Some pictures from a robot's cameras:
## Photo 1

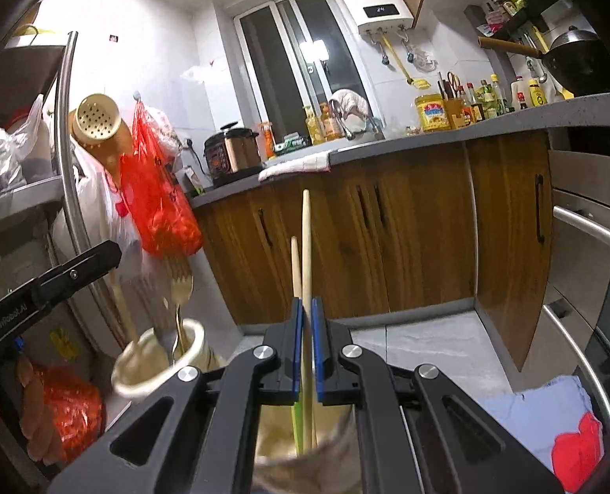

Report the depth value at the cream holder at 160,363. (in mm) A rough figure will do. About 155 mm from the camera.
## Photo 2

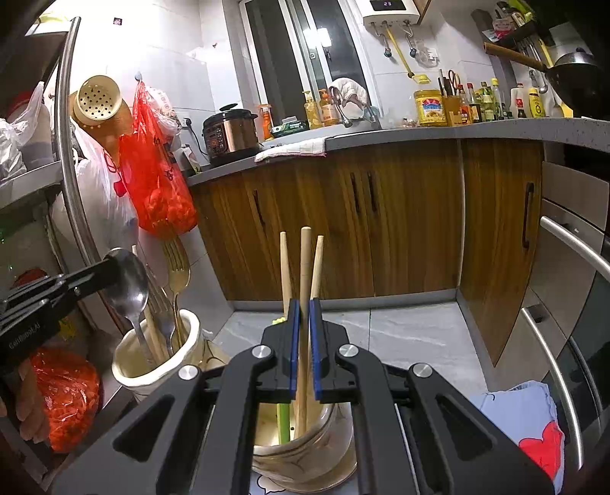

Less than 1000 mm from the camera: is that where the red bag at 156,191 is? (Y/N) Y
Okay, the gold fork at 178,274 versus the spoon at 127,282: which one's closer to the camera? That's the spoon.
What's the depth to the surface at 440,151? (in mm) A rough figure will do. Close to 701 mm.
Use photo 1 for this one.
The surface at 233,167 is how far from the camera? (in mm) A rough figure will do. Its depth is about 1043 mm.
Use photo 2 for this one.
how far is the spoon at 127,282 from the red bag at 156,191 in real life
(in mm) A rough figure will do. That's roughly 757 mm.
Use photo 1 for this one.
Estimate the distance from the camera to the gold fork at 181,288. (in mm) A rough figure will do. It's about 170 mm away.
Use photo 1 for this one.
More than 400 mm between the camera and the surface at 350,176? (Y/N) Y
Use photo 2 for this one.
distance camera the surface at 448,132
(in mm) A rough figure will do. Maybe 643 mm.
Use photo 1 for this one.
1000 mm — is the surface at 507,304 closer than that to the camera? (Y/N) Y
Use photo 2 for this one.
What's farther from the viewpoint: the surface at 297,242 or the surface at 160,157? The surface at 297,242 is farther.
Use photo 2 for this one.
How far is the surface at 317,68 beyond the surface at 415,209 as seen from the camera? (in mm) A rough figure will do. The gap is 415 mm.
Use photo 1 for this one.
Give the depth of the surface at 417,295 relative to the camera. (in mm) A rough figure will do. Maybe 937 mm.
